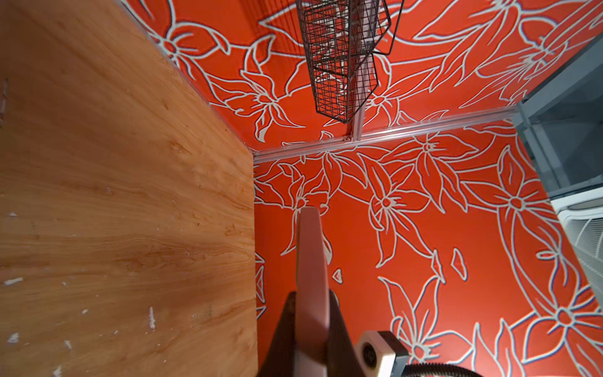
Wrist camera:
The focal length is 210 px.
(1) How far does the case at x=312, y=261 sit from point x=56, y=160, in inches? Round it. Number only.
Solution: 12
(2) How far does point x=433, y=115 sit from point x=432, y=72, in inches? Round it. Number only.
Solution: 9
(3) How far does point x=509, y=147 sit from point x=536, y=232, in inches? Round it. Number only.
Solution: 10
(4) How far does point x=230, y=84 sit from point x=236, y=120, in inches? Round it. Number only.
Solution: 5
